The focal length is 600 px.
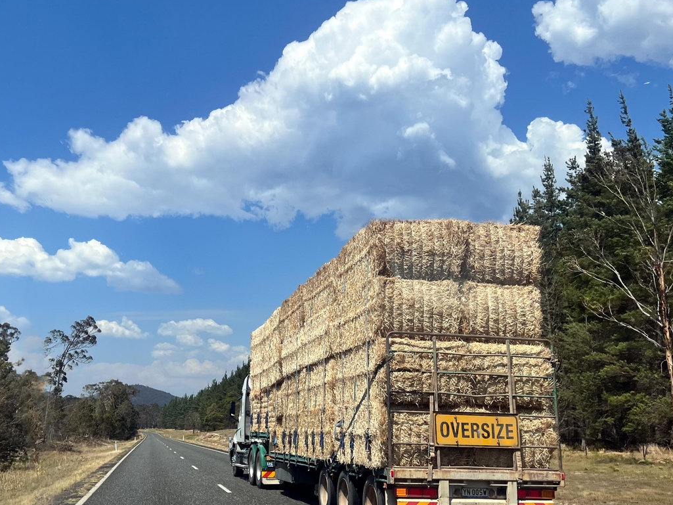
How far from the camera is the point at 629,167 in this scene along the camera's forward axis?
103 feet

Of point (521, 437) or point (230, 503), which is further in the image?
point (230, 503)

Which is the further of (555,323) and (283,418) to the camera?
(555,323)

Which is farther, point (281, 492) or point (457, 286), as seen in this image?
point (281, 492)

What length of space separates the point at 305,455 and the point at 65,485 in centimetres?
946

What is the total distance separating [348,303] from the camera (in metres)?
10.7

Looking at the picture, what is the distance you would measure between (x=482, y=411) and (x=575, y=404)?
33.6 meters

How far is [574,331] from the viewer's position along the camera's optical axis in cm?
3976

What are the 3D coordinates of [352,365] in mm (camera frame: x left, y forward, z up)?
(-258, 10038, -1890)

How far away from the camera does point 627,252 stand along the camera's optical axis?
3518 cm

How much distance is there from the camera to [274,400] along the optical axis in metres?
15.7

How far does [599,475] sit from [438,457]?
14.2 m

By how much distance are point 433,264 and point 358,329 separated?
5.34 feet

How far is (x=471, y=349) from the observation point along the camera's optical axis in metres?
9.42

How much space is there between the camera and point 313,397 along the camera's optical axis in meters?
12.1

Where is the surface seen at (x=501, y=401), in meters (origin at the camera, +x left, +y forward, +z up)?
(-2.50, 9.42, -2.29)

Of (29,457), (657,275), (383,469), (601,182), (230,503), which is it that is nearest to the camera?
(383,469)

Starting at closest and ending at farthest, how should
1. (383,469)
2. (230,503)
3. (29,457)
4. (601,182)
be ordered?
(383,469), (230,503), (601,182), (29,457)

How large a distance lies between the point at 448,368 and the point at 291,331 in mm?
5784

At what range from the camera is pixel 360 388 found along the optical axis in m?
9.59

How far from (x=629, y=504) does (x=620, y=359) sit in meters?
26.8

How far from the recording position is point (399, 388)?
8.86 m

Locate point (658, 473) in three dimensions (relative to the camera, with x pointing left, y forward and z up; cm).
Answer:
(-1047, 2062, -725)
